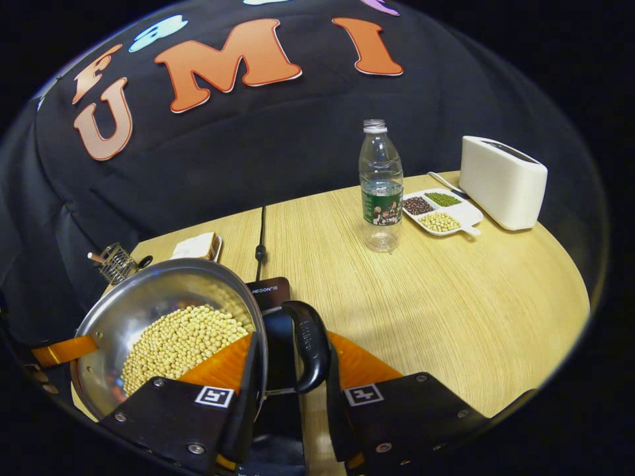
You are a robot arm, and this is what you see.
The estimated depth of pixel (171, 332) from the camera is 7 inches.
Relative to the camera, pixel (130, 188) sits at a depth of 19 inches.
The distance of pixel (393, 134) from pixel (294, 88) is about 13 inches.
